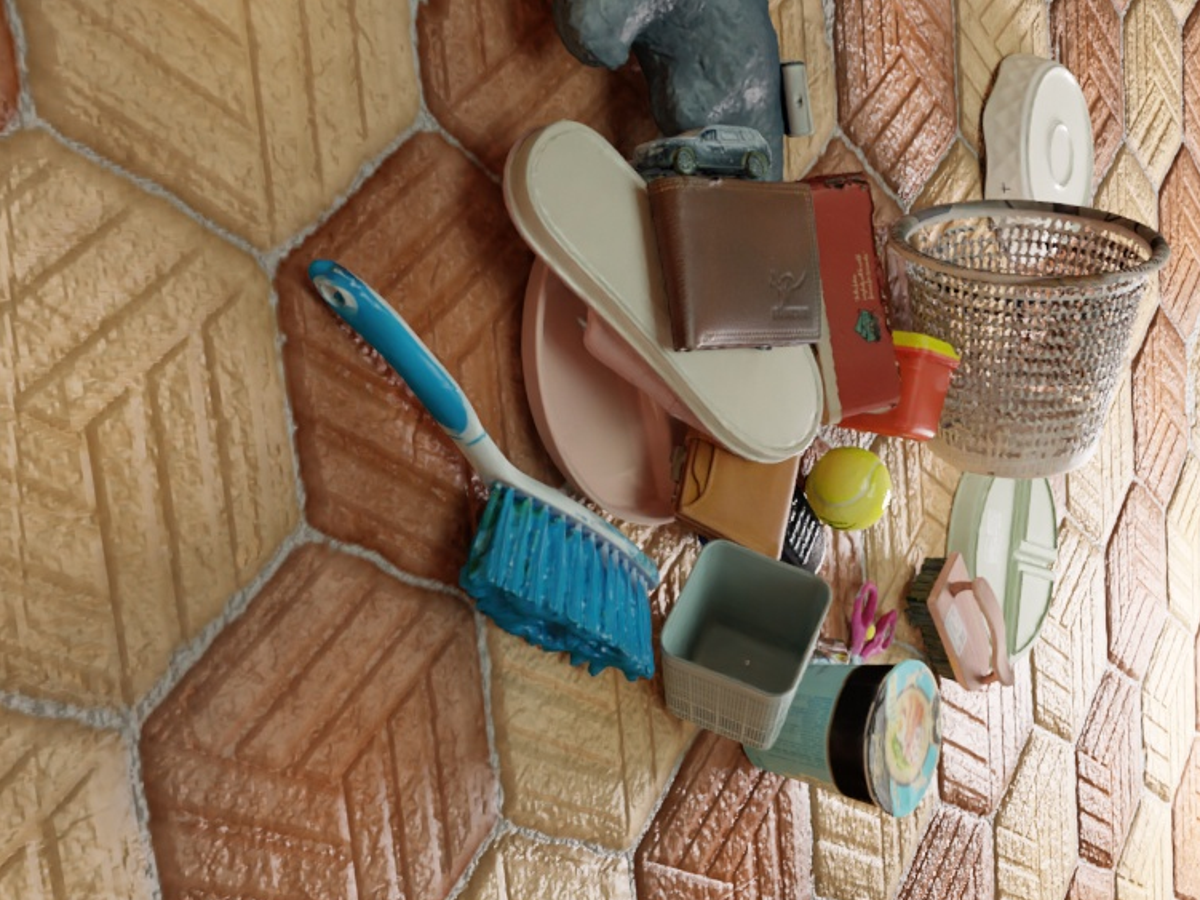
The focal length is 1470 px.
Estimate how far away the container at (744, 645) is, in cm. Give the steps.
Opposite edges: (772, 558), (701, 728)
Actual size parallel to the image plane ≈ 12.0 cm
Size in pixels = sqrt((772 - 701)^2 + (728 - 558)^2) = 184 px
Depth = focal length * actual size / size in pixels = 1470 * 12.0 / 184 = 95.9 cm
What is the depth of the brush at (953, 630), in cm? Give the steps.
Opposite edges: (941, 557), (976, 690)
Actual size parallel to the image plane ≈ 12.2 cm
Size in pixels = sqrt((976 - 941)^2 + (690 - 557)^2) = 138 px
Depth = focal length * actual size / size in pixels = 1470 * 12.2 / 138 = 130.0 cm
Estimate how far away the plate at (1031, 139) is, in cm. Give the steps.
Opposite edges: (1037, 56), (1037, 201)
Actual size parallel to the image plane ≈ 14.3 cm
Size in pixels = 201 - 56 = 145 px
Depth = focal length * actual size / size in pixels = 1470 * 14.3 / 145 = 145.0 cm
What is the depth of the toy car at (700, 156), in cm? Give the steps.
Opposite edges: (631, 155), (770, 154)
Actual size parallel to the image plane ≈ 8.2 cm
Size in pixels = sqrt((770 - 631)^2 + (155 - 154)^2) = 139 px
Depth = focal length * actual size / size in pixels = 1470 * 8.2 / 139 = 86.7 cm
